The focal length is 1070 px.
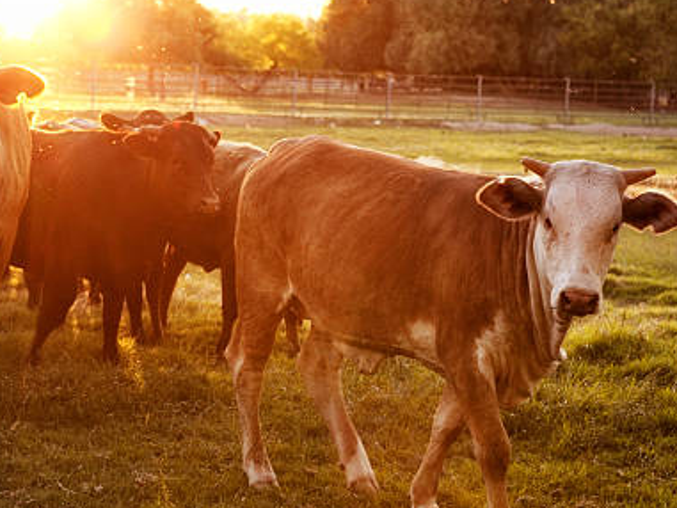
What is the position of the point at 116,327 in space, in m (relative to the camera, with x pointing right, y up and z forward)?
(-1.64, -0.55, 7.86)

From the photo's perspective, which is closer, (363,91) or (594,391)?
(594,391)

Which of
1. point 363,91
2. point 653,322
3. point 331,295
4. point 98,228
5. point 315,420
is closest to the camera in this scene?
point 331,295

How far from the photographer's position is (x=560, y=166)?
4876mm

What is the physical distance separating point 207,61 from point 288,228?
6872cm

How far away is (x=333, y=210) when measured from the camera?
5.53m

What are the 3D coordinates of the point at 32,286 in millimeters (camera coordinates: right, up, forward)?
(-2745, -296, 9492)

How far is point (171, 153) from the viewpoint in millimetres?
8077

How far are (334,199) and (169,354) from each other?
317 cm

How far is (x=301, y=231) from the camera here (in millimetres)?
5633

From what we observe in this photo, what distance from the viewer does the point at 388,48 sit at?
68.6 meters

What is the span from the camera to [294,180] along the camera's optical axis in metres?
5.81

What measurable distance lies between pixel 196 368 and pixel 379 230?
3018 mm

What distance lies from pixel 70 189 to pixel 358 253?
3.46 m

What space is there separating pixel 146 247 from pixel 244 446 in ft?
8.96

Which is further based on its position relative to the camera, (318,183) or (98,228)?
(98,228)

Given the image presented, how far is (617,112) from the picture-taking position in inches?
1898

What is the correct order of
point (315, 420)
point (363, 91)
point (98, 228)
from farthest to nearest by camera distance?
point (363, 91)
point (98, 228)
point (315, 420)

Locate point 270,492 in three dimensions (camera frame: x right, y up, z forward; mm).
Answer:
(-355, -1256, 5636)

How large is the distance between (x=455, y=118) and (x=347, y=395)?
3602cm

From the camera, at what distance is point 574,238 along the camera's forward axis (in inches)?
180

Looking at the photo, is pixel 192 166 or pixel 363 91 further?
pixel 363 91

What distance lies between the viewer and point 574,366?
26.6ft
